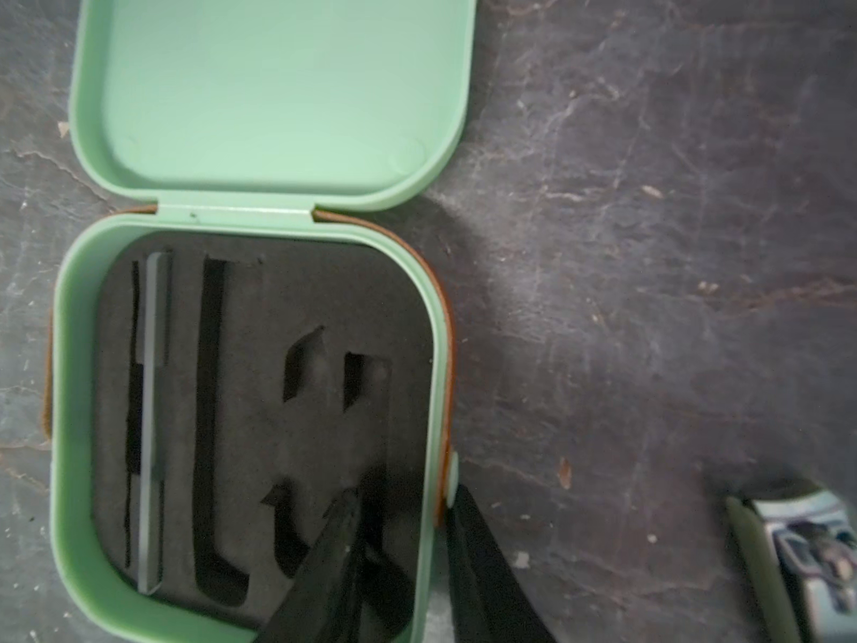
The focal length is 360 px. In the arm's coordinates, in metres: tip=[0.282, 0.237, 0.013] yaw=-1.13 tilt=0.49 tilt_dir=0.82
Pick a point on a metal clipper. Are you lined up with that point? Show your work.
Metal clipper: at (814, 552)
Going straight down, the gripper lands at: (410, 518)
Offset right in the image ≈ 0.084 m
Offset up in the image ≈ 0.006 m (measured in the arm's xy plane; from this camera angle, the point appears below the landing spot)
Image right, in the arm's axes = (cos(yaw), sin(yaw)) = (cos(-1.13), sin(-1.13)) = (0.427, -0.904)
Image up, in the arm's axes = (-sin(yaw), cos(yaw)) = (0.904, 0.427)
Move = offset right × image right + offset up × image up = 0.084 × (0.427, -0.904) + 0.006 × (0.904, 0.427) = (0.041, -0.073) m
Target = tip + move = (0.282, 0.237) + (0.041, -0.073) = (0.323, 0.164) m
Length of the move = √(0.041² + (-0.073)²) = 0.084 m
Lined up (within 0.02 m)? 0.084 ≥ 0.02, so no
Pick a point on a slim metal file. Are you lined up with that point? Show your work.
Slim metal file: at (152, 417)
Going straight down, the gripper lands at: (410, 518)
Offset right in the image ≈ -0.071 m
Offset up in the image ≈ 0.023 m
Image right, in the arm's axes = (cos(yaw), sin(yaw)) = (cos(-1.13), sin(-1.13)) = (0.427, -0.904)
Image up, in the arm's axes = (-sin(yaw), cos(yaw)) = (0.904, 0.427)
Move = offset right × image right + offset up × image up = -0.071 × (0.427, -0.904) + 0.023 × (0.904, 0.427) = (-0.010, 0.074) m
Target = tip + move = (0.282, 0.237) + (-0.010, 0.074) = (0.272, 0.311) m
Length of the move = √((-0.010)² + 0.074²) = 0.075 m
Lined up (within 0.02 m)? 0.075 ≥ 0.02, so no
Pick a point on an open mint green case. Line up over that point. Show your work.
Open mint green case: at (69, 389)
Going straight down, the gripper lands at: (410, 518)
Offset right in the image ≈ -0.096 m
Offset up in the image ≈ 0.030 m
Image right, in the arm's axes = (cos(yaw), sin(yaw)) = (cos(-1.13), sin(-1.13)) = (0.427, -0.904)
Image up, in the arm's axes = (-sin(yaw), cos(yaw)) = (0.904, 0.427)
Move = offset right × image right + offset up × image up = -0.096 × (0.427, -0.904) + 0.030 × (0.904, 0.427) = (-0.014, 0.100) m
Target = tip + move = (0.282, 0.237) + (-0.014, 0.100) = (0.268, 0.337) m
Length of the move = √((-0.014)² + 0.100²) = 0.101 m
Lined up already (within 0.02 m)? 0.101 ≥ 0.02, so no
